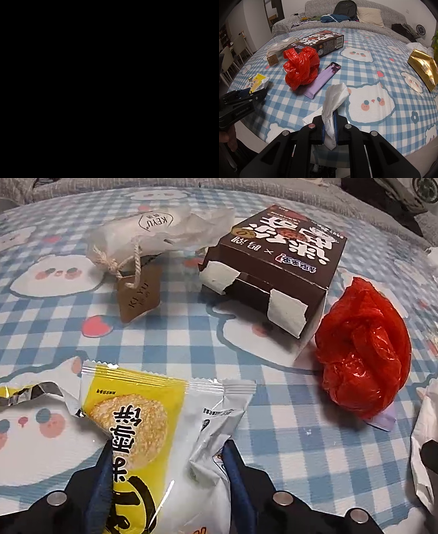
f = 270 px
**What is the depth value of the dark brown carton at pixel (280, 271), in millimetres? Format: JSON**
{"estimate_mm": 171}

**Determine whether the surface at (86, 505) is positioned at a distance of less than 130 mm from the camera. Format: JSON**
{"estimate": true}

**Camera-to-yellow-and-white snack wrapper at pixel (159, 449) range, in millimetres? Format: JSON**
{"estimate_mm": 103}

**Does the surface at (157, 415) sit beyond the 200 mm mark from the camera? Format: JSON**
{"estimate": false}

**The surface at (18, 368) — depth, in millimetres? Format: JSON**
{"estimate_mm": 138}

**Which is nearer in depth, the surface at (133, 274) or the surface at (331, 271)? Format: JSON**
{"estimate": "surface at (133, 274)"}

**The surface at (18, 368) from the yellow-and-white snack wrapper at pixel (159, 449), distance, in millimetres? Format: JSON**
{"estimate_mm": 116}

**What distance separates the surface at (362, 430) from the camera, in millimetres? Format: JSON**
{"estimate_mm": 151}

